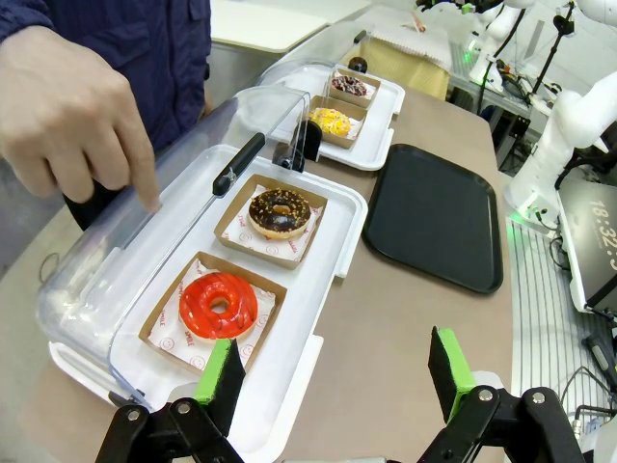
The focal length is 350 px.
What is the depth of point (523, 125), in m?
1.644
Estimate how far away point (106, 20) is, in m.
0.391
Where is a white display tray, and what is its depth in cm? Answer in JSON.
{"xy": [257, 436], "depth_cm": 33.2}
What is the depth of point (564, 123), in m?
0.700
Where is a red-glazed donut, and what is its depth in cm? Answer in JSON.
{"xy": [210, 289], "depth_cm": 40.3}
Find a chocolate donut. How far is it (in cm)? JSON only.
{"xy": [280, 212], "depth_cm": 51.9}
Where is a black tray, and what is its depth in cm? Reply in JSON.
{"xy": [431, 221], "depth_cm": 61.4}
